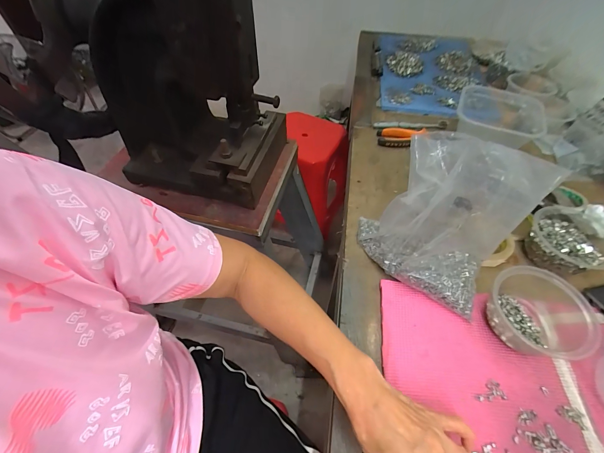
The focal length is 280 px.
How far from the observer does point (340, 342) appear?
0.308 metres

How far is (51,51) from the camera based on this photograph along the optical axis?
1.517ft

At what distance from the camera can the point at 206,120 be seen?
0.533 metres

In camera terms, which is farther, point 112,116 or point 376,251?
point 112,116

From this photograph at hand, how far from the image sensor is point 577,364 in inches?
14.17

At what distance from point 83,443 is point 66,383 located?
57 millimetres

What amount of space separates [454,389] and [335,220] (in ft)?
2.891

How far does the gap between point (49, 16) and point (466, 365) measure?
2.575 ft

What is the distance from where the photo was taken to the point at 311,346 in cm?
30.6

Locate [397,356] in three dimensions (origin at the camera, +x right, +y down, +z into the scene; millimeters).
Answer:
(124, 170, 367)

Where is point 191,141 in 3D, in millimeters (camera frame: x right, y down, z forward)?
(-225, -172, 574)

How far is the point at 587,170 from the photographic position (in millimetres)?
581

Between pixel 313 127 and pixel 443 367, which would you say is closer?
pixel 443 367

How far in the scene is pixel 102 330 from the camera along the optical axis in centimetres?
22.3

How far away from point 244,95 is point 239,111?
0.044 m

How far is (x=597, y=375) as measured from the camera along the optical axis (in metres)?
0.353

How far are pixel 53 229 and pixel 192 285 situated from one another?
14.0cm

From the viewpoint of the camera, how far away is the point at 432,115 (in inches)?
28.13

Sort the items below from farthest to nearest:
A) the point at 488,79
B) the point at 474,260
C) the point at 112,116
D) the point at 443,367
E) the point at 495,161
the point at 488,79 → the point at 112,116 → the point at 474,260 → the point at 443,367 → the point at 495,161

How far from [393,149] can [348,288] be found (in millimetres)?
359

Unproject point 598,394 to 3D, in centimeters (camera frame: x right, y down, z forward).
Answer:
(36.0, 20.5, 34.3)

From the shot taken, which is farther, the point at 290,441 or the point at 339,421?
the point at 290,441

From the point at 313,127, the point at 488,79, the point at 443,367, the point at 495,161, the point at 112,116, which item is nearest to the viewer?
the point at 495,161
